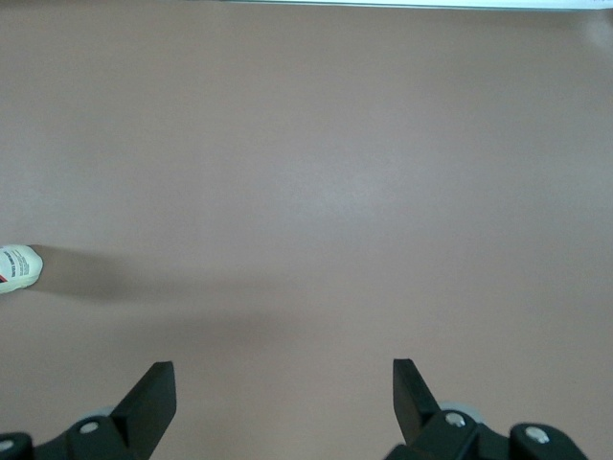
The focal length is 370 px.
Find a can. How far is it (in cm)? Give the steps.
Location: (18, 268)
Endpoints: (21, 244), (21, 288)
Size in the image = 288 - 244 = 44 px
Physical size: about 6.8 cm
Distance from the camera = focal length * physical size / size in the image = 370 * 6.8 / 44 = 57.2 cm
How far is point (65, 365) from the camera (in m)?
0.610
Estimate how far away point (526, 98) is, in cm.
64.4
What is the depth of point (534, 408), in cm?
65.5
